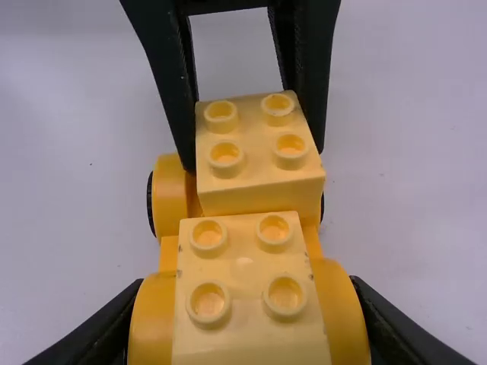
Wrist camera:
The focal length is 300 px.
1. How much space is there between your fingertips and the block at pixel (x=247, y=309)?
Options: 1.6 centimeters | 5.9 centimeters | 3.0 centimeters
3.0 centimeters
